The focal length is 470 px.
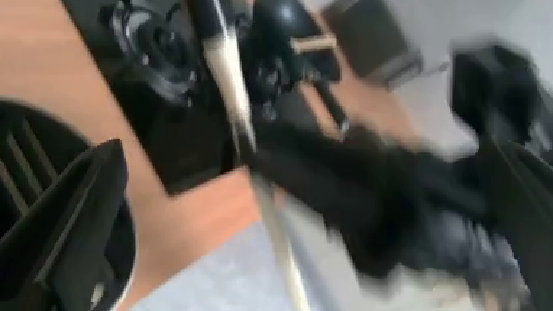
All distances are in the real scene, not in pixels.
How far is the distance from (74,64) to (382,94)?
1605 mm

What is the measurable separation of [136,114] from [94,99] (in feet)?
0.211

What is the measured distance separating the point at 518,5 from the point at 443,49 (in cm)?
33.2

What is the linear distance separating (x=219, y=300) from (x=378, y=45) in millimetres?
1171

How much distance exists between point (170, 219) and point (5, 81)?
0.241 m

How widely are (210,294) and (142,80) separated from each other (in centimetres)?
133.2

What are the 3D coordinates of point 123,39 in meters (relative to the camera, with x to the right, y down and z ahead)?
(-0.213, -0.162, 0.664)

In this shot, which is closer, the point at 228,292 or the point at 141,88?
the point at 141,88

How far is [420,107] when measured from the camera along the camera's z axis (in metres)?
2.164

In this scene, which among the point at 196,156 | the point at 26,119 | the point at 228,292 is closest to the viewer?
the point at 26,119

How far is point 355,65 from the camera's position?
6.064 feet

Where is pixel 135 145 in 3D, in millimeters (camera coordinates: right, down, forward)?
(-180, -13, 603)

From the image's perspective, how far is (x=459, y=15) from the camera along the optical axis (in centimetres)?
206.3

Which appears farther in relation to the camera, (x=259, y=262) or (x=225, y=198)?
(x=259, y=262)

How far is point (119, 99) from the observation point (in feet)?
2.020

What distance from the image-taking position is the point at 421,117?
2165 millimetres

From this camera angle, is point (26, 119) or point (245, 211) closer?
point (26, 119)

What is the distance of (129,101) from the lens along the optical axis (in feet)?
2.068

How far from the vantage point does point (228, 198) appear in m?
0.716

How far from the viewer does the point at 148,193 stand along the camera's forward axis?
584mm

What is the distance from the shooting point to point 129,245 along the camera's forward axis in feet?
0.964

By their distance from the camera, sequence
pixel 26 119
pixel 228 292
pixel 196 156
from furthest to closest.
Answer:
pixel 228 292
pixel 196 156
pixel 26 119

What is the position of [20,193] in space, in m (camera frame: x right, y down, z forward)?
(-0.139, 0.020, 0.255)
